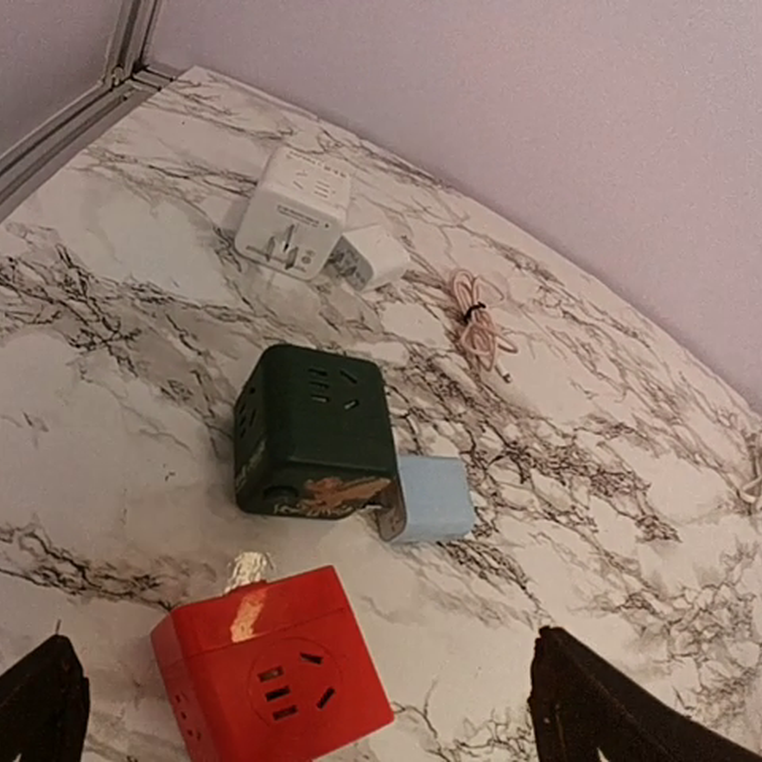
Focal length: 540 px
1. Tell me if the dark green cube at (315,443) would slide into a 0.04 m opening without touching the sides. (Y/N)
N
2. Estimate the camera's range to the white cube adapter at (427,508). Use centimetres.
24.5
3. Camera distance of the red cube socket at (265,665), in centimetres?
14.7
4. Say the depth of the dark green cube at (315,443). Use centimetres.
20.4
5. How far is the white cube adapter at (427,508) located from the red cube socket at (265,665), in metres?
0.123
